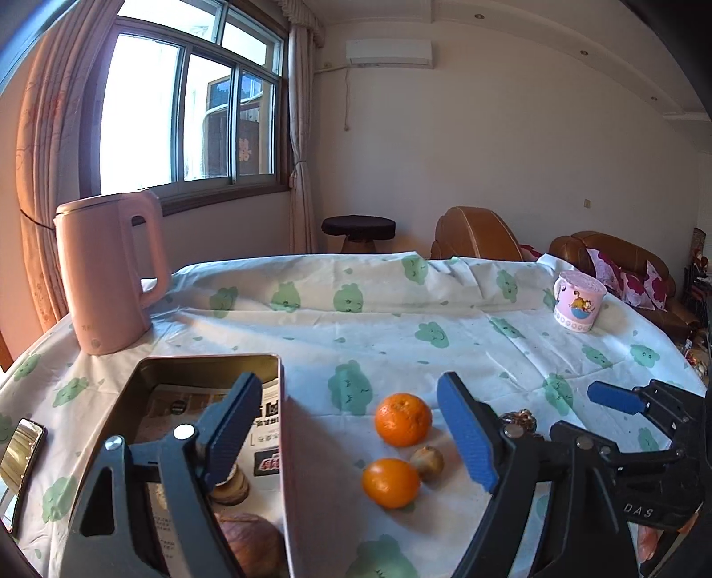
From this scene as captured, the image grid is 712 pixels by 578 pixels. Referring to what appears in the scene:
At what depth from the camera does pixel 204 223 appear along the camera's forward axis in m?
1.323

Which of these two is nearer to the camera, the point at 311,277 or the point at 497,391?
the point at 497,391

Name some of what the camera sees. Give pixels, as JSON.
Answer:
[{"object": "pink kettle", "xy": [107, 276]}]

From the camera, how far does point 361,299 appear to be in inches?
15.80

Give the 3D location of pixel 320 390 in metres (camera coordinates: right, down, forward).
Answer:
(-0.027, 0.084, 0.254)

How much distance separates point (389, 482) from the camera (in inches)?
5.62

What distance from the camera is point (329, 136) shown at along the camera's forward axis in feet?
7.260

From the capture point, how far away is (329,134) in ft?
7.222

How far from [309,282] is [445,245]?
1614 mm

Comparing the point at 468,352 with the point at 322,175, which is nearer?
the point at 468,352

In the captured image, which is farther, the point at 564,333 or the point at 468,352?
the point at 564,333

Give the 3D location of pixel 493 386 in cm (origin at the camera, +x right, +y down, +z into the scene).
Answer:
(15.7, 8.8, 25.5)

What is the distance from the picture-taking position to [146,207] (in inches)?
10.52

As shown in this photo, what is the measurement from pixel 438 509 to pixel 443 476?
0.099 ft

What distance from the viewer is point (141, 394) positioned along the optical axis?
0.645 ft

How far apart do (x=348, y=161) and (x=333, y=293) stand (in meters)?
2.295

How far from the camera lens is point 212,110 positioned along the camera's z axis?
123.8 cm

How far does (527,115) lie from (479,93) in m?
0.502
